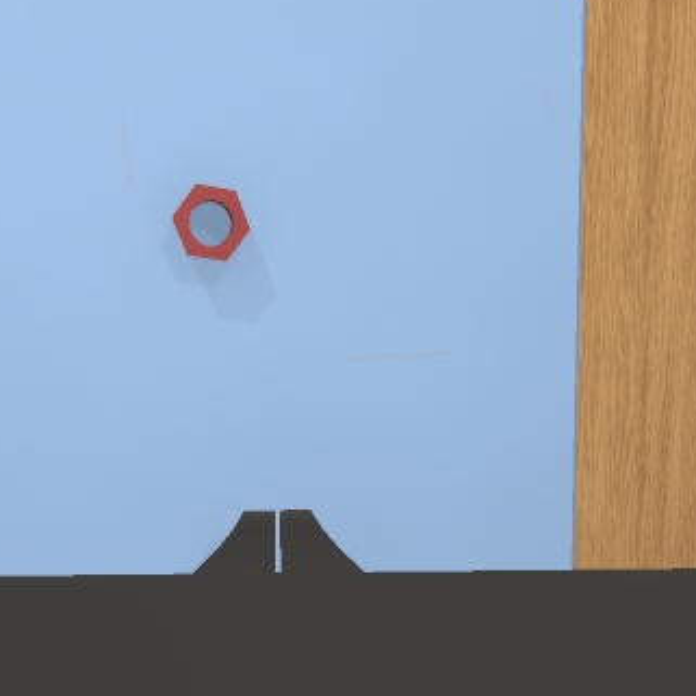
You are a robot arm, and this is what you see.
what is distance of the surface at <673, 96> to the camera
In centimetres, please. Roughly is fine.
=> 110 cm from the camera.
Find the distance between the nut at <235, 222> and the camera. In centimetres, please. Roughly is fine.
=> The depth is 12 cm.
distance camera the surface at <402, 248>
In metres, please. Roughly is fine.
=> Looks like 0.14 m.
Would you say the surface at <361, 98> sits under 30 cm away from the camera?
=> yes
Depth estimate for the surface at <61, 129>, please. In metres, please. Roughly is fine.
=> 0.12 m.
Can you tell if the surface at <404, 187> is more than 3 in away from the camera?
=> yes
